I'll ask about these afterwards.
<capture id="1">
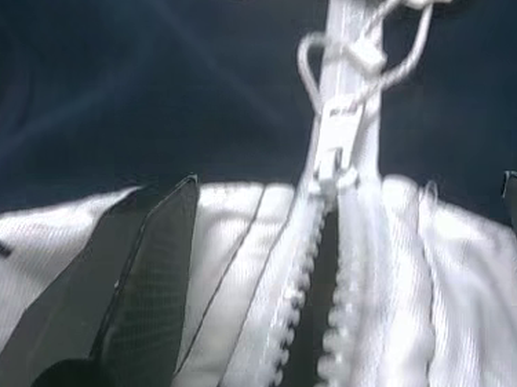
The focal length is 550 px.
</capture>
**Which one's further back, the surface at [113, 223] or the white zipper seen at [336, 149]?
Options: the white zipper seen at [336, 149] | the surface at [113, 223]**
the white zipper seen at [336, 149]

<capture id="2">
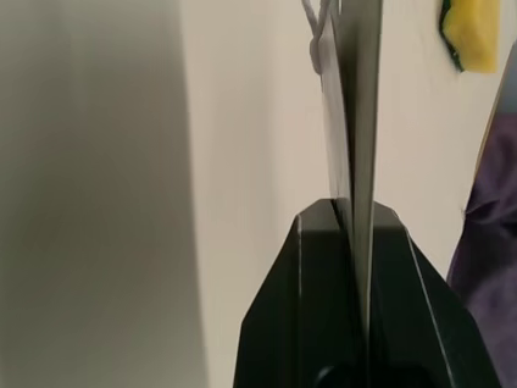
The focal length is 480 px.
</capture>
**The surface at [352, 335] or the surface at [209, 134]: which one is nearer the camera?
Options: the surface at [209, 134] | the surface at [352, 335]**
the surface at [352, 335]

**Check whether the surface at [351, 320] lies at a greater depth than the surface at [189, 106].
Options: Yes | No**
No

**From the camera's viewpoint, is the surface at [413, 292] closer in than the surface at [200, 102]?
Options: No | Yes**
Yes

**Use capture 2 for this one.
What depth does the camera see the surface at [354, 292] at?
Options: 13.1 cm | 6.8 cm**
6.8 cm

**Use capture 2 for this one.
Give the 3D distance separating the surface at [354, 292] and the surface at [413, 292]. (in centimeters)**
0.8 cm

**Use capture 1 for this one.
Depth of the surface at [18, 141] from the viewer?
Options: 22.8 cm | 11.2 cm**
11.2 cm

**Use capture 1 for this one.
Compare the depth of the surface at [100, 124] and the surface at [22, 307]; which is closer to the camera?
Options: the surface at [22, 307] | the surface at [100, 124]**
the surface at [22, 307]

